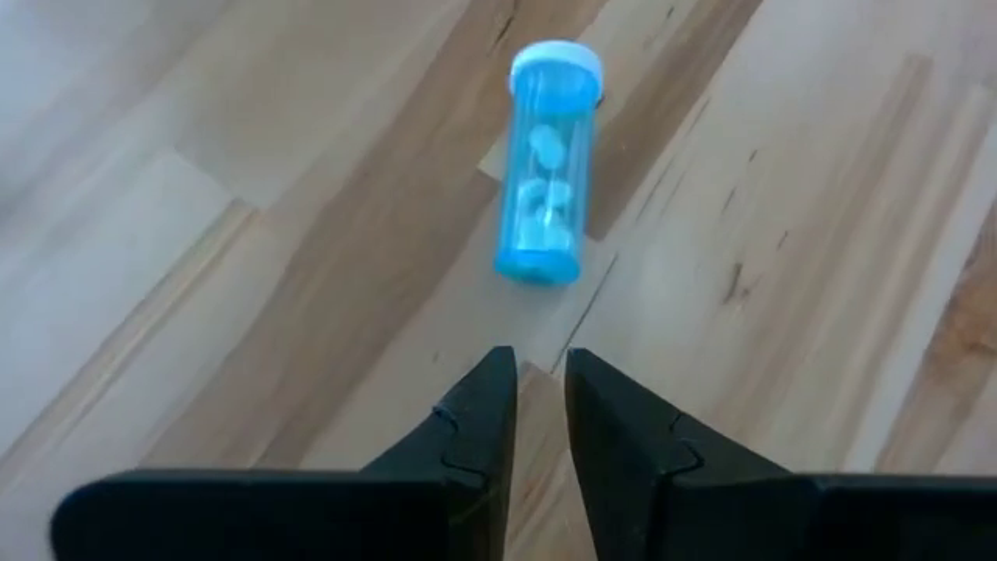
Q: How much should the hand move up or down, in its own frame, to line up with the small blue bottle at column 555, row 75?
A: That's 6.2 cm up, gripper frame.
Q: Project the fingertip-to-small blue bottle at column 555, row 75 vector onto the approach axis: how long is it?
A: Roughly 5.5 cm.
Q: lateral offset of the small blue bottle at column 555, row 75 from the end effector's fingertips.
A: 0.5 cm to the right.
